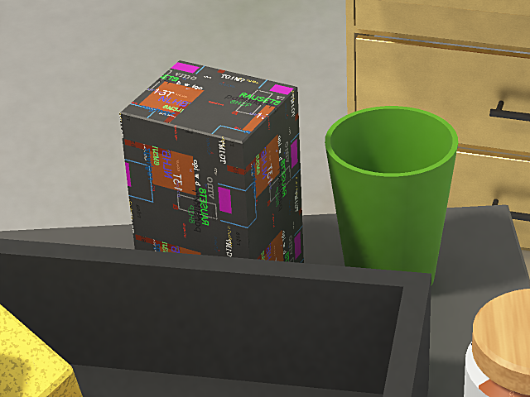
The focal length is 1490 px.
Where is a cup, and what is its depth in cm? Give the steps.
Pixel: (391, 203)
Opposite edges: (330, 180), (447, 200)
Size in pixels = sqrt((447 - 330)^2 + (200 - 180)^2) = 119 px
Actual size: about 6.5 cm
Depth = focal length * actual size / size in pixels = 1490 * 6.5 / 119 = 81.4 cm
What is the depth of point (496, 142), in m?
2.143
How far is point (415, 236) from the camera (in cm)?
81.2
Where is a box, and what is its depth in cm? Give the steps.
Pixel: (214, 165)
Opposite edges: (207, 66), (214, 254)
Size in pixels = sqrt((214 - 207)^2 + (254 - 66)^2) = 188 px
Actual size: about 10.2 cm
Depth = focal length * actual size / size in pixels = 1490 * 10.2 / 188 = 80.8 cm
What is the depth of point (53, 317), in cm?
78.8
